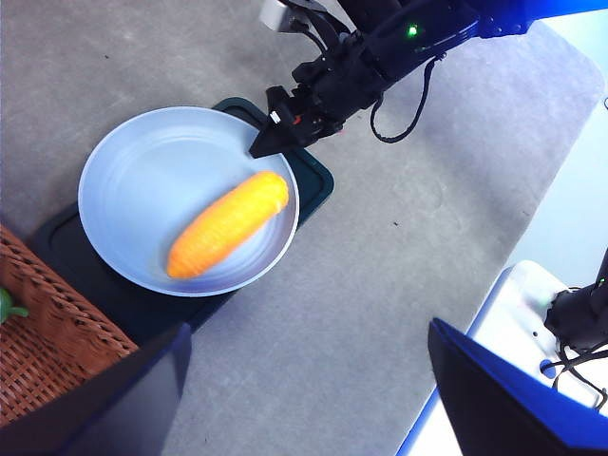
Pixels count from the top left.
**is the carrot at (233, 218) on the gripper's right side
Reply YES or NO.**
NO

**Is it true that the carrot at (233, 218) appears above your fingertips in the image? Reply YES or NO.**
YES.

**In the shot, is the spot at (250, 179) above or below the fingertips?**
The spot at (250, 179) appears above the fingertips in the shot.

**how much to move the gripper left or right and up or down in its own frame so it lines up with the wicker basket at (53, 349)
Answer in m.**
Move the gripper 0.207 meters left and 0.141 meters down.

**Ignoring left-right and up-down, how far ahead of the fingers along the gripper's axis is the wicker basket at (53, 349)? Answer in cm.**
It's 18.6 centimeters.

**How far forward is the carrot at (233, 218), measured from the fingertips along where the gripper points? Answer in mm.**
Around 279 millimeters to go.

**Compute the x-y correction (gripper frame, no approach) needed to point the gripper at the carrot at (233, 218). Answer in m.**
To center the carrot at (233, 218) on the tool axis, the gripper moves 0.075 meters left and 0.063 meters down.

